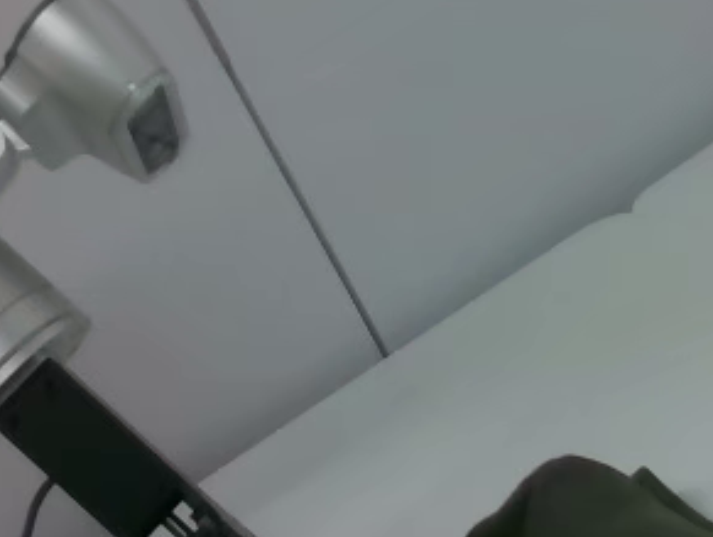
Depth-wise, which is further back, the spot at [449, 481] or the spot at [461, 45]?
Comparing the spot at [449, 481] with the spot at [461, 45], the object at greater depth is the spot at [461, 45].
distance camera the spot at [275, 459]
Use millimeters.
The camera is separated from the spot at [275, 459] by 769 millimetres.
which is deeper the spot at [479, 84] or the spot at [496, 383]
Depth comparison of the spot at [479, 84] and the spot at [496, 383]: the farther is the spot at [479, 84].
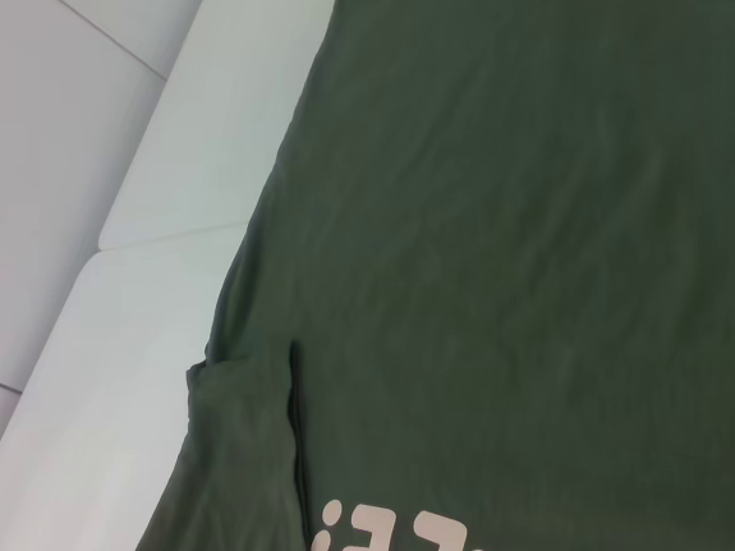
Depth-wise, which is further back, the spot at [326, 322] or the spot at [366, 105]?
Comparing the spot at [326, 322] with the spot at [366, 105], the object at greater depth is the spot at [366, 105].
distance camera the spot at [257, 368]
Use millimeters.
The camera is separated from the spot at [257, 368] by 512 millimetres.
which is deeper the spot at [469, 263] or the spot at [28, 240]
Depth comparison of the spot at [469, 263] and the spot at [28, 240]: the farther is the spot at [28, 240].
